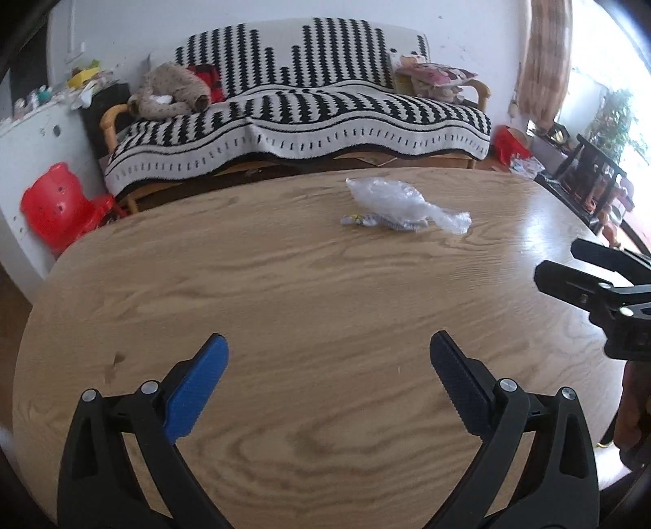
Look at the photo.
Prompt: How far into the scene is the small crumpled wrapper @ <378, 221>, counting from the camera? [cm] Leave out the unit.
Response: 31.0

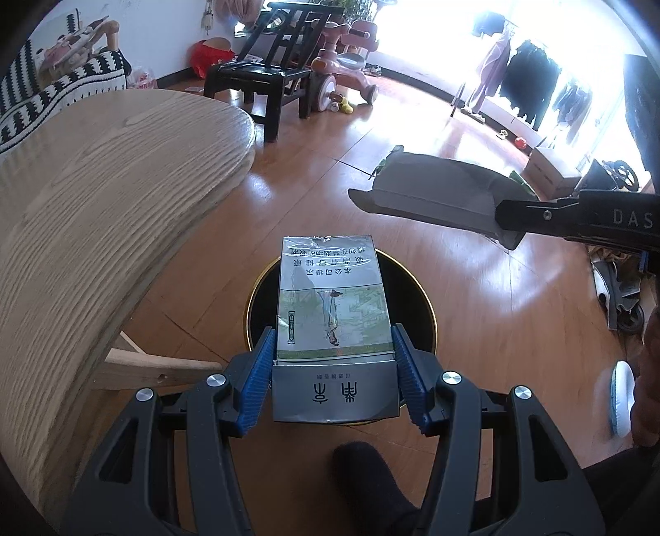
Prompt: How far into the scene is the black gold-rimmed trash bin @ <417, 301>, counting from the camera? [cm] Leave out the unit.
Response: 35.5

